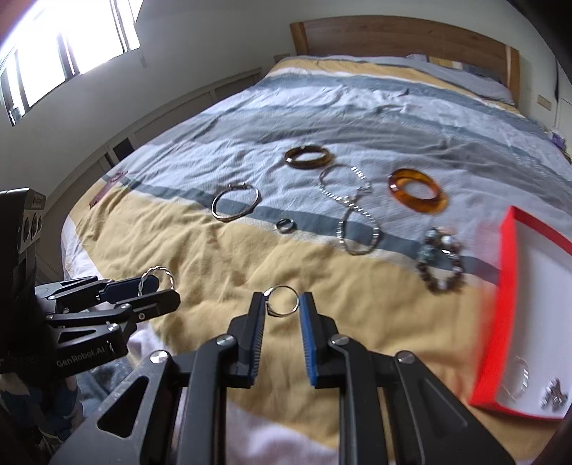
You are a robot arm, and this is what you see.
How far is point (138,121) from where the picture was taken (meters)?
~1.004 meters
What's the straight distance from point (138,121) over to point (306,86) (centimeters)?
~104.0 centimeters
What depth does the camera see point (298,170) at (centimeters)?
~30.5 centimeters
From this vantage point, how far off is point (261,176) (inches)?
~12.4 inches
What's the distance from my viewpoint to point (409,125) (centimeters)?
~37.4 centimeters
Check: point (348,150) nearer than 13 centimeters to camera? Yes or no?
no
